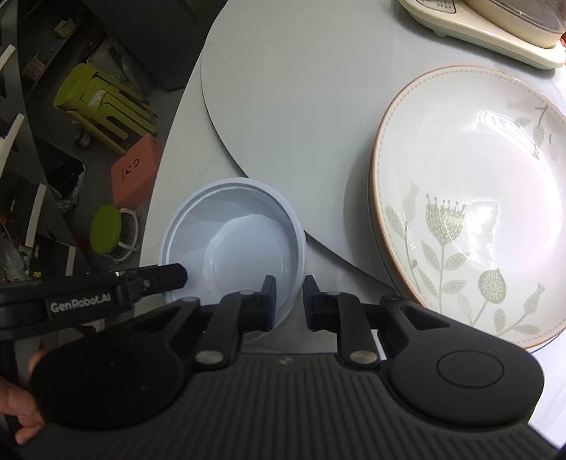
Going by depth from the camera, is the spot at 301,230 the nearer one relative to the spot at 245,266?
a) Yes
b) No
=> a
Along the optical axis, what's the offset from the spot at 489,240 to the spot at 160,42?
a) 464.3 cm
b) 159.6 cm
c) 93.6 cm
d) 272.2 cm
=> c
which is nearer, the spot at 308,23 or the spot at 247,431
a) the spot at 247,431
b) the spot at 308,23
=> a
how far apart the spot at 160,42 and the spot at 308,23
a) 128.4 cm
b) 35.1 cm
c) 67.2 cm
d) 18.4 cm
=> a
Please report the distance between the lens and the spot at 217,42.
a) 114.6 cm
b) 58.8 cm
c) 30.1 cm
=> c
